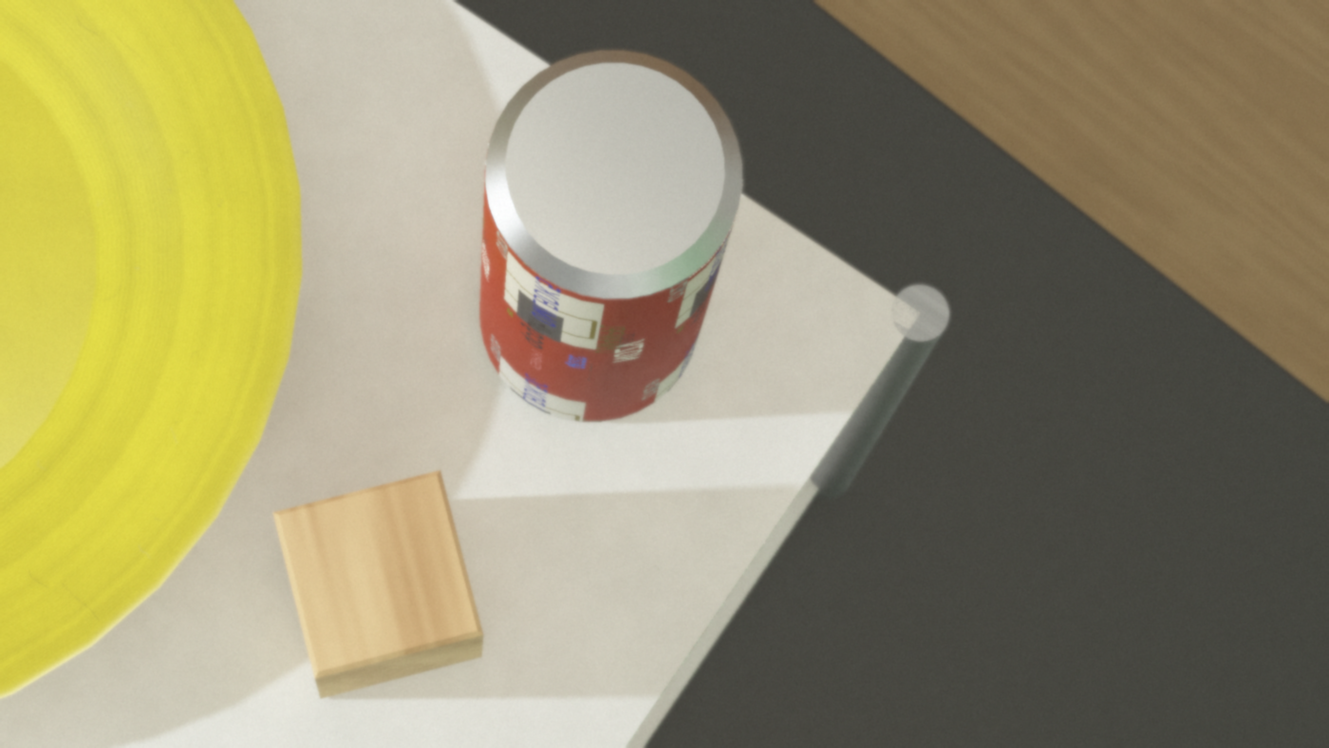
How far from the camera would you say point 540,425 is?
843 mm

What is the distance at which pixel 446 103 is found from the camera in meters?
0.859

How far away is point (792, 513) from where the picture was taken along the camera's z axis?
41.29 inches

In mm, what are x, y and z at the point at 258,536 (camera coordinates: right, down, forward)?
(-96, 39, 833)

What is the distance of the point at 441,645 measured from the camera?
793mm

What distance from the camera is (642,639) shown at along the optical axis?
0.834m

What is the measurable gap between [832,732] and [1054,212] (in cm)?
17.6

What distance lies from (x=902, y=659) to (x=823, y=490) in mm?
56

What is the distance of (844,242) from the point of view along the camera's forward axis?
1079mm

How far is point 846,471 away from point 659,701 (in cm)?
8.9

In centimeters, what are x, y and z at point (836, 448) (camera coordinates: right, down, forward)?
(4.9, 2.1, 99.4)

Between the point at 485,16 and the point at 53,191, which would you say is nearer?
the point at 53,191

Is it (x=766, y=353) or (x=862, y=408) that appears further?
(x=862, y=408)

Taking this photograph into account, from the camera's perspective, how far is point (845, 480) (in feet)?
3.393

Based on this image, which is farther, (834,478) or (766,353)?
(834,478)

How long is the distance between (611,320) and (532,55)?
0.145 metres

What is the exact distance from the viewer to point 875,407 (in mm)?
931
